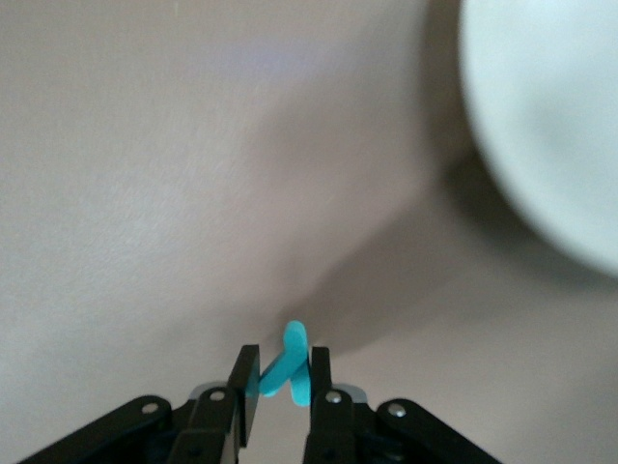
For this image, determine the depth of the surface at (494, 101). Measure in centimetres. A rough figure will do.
14

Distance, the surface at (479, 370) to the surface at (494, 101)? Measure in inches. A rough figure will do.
5

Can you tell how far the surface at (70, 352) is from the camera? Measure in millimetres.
184

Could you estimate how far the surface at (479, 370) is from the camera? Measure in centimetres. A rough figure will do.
19

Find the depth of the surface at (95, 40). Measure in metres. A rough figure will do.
0.15

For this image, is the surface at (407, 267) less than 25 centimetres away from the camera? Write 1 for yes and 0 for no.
1

